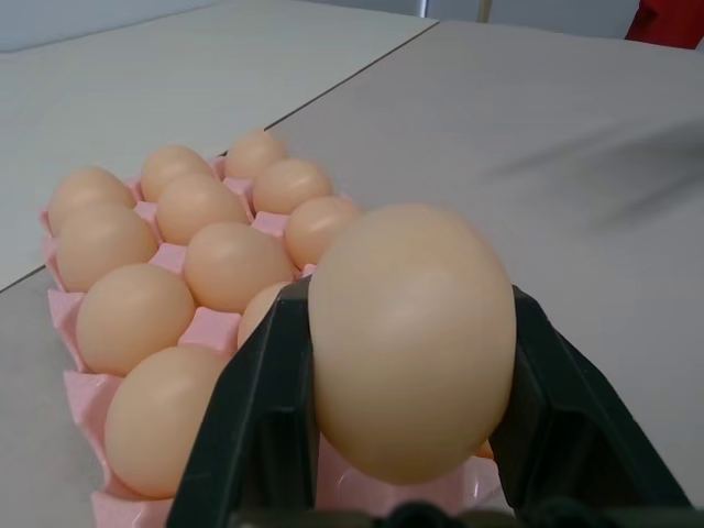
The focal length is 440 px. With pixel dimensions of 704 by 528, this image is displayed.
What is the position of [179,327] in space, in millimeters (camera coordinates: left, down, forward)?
(57, 20, 143)

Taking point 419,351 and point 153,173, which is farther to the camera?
point 153,173

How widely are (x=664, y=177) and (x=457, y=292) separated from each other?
0.319 metres

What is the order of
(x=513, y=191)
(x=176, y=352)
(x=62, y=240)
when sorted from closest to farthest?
1. (x=176, y=352)
2. (x=62, y=240)
3. (x=513, y=191)

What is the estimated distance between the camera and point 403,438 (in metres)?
0.065

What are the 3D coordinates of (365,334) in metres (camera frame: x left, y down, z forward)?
(-0.002, 0.010, 0.065)

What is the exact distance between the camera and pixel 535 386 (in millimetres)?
62

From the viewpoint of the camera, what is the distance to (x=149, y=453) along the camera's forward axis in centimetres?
10.4

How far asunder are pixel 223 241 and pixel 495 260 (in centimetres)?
11.0

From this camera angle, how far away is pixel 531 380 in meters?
0.063

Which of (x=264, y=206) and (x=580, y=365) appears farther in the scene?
(x=264, y=206)

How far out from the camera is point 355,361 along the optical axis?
6.5 cm

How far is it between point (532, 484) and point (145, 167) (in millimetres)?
217

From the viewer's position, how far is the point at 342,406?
2.61 inches

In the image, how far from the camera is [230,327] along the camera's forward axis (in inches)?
5.61

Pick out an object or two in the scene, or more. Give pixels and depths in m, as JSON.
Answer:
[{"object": "pink egg carton", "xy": [76, 385], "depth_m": 0.133}]

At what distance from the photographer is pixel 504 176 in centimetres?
29.5

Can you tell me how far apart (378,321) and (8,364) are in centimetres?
17.5
